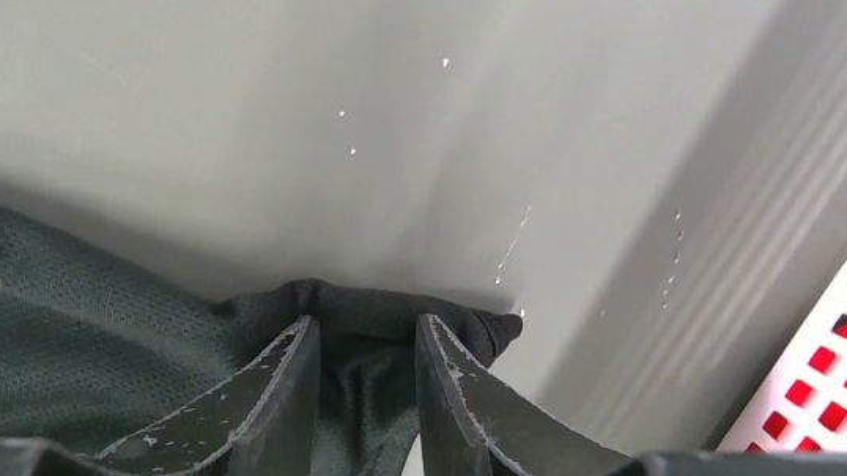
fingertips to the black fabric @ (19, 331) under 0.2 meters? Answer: Yes
